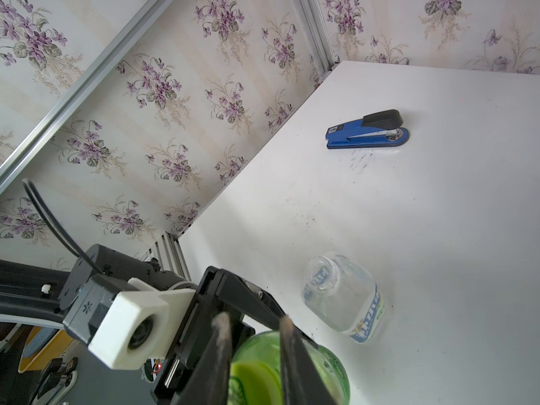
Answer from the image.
Q1. camera view, up or down, to get the fingers pointed at the green bottle at 253,383
A) up
B) down
A1. B)

Q2. Distance of the green bottle at 253,383 from the lens?
A) 17.5 cm
B) 9.1 cm
C) 33.7 cm
D) 4.7 cm
A2. B)

